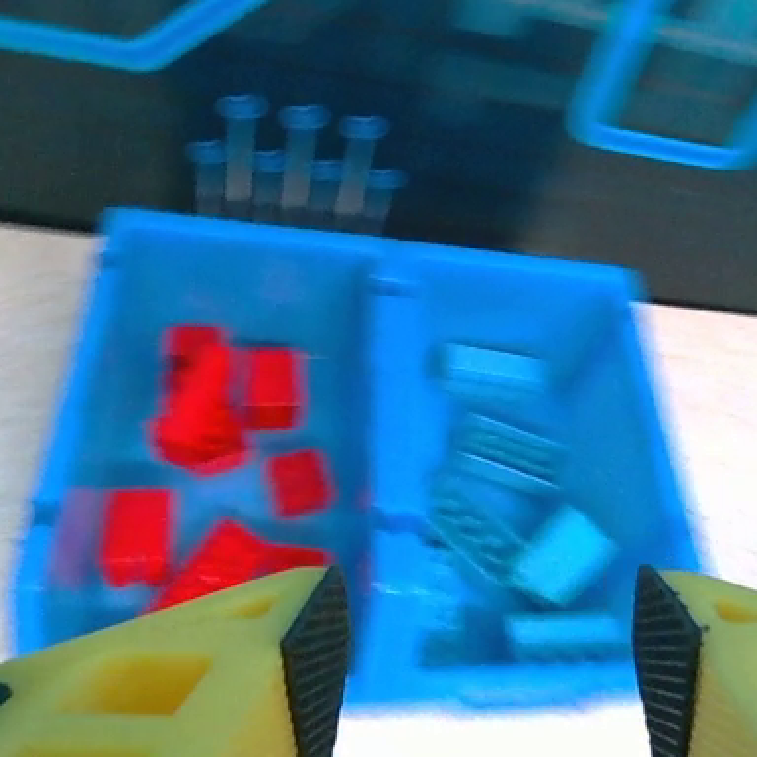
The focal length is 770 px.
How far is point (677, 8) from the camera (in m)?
0.428
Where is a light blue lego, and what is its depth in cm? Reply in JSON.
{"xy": [570, 552], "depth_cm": 44.0}
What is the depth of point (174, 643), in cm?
7.0
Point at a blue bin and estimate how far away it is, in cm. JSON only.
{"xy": [409, 316], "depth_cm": 41.7}
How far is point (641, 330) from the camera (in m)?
0.463
